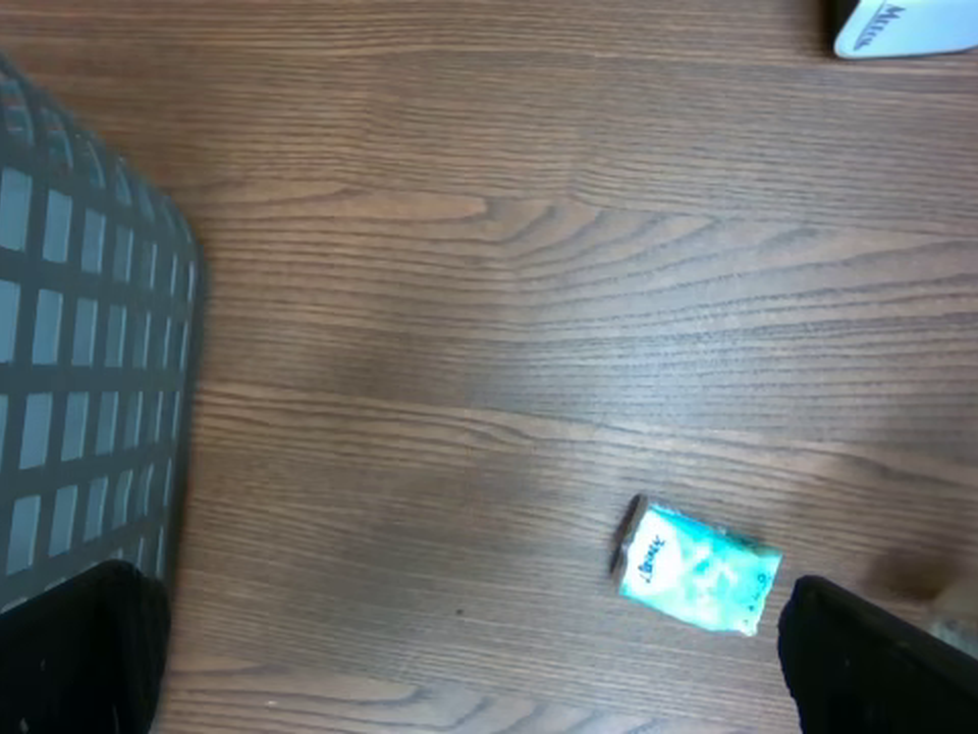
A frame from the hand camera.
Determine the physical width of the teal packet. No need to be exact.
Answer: approx. 2 inches
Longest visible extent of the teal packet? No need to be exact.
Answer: approx. 3 inches
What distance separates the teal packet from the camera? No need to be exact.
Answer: approx. 13 inches
